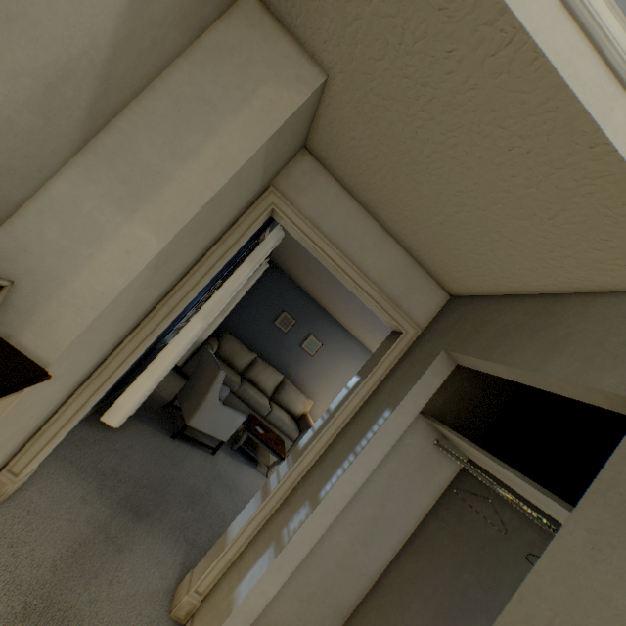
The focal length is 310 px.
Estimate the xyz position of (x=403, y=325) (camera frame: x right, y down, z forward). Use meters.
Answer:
(0.57, 0.08, 1.98)

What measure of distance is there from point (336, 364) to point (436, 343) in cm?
484

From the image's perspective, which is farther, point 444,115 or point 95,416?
point 95,416

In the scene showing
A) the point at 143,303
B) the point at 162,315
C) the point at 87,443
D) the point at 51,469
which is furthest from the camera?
the point at 87,443

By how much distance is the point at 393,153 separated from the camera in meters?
1.36

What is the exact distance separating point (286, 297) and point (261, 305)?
0.51 meters

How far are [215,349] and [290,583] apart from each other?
3906 mm

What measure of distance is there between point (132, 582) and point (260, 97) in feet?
8.35

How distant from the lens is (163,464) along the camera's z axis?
2.83 meters

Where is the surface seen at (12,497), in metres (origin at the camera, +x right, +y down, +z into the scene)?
(-1.61, 0.98, 1.67)

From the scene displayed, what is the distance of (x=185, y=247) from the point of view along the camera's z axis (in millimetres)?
1391

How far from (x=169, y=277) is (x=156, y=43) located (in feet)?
2.93

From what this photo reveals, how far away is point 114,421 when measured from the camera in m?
2.58

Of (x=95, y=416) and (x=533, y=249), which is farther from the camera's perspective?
(x=95, y=416)

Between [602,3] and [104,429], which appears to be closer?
[602,3]

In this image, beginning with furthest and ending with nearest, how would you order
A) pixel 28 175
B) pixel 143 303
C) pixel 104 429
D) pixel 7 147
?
pixel 104 429 > pixel 143 303 > pixel 28 175 > pixel 7 147

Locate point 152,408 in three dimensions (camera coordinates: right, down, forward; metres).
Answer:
(-1.80, 1.07, 3.50)

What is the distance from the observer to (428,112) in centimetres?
108

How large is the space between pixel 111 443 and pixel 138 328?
1.50m

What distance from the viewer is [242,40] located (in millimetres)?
1193

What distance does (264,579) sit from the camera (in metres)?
1.56

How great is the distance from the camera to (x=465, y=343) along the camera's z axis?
1.59m

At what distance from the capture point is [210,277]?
1.82 metres
